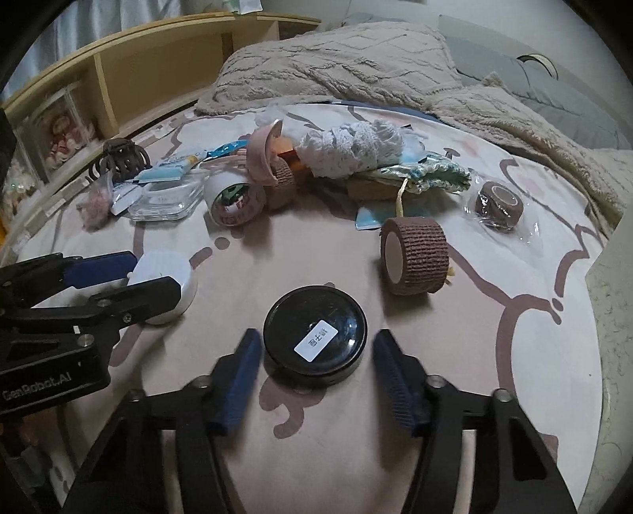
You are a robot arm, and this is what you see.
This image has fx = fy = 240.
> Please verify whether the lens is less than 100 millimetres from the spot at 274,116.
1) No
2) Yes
1
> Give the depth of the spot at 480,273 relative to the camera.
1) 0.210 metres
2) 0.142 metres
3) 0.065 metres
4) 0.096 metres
2
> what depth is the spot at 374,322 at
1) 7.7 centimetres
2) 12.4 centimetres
2
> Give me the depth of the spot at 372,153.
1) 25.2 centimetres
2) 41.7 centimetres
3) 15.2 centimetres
3
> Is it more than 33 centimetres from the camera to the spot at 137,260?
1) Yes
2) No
2
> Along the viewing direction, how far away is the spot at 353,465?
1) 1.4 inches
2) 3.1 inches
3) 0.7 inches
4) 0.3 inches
2
